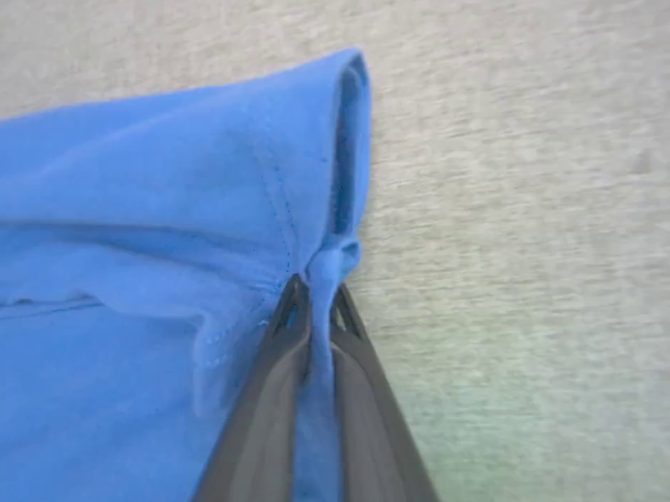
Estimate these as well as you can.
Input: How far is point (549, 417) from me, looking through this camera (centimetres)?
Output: Close to 9.4 centimetres.
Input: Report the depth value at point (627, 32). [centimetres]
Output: The camera is 10.1 centimetres from point (627, 32).
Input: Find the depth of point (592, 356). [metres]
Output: It's 0.094 metres away.
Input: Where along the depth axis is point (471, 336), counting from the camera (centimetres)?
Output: It's roughly 9.7 centimetres from the lens.
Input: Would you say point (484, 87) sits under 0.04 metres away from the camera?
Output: no
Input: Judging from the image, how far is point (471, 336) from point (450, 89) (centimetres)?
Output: It comes to 7.0 centimetres.
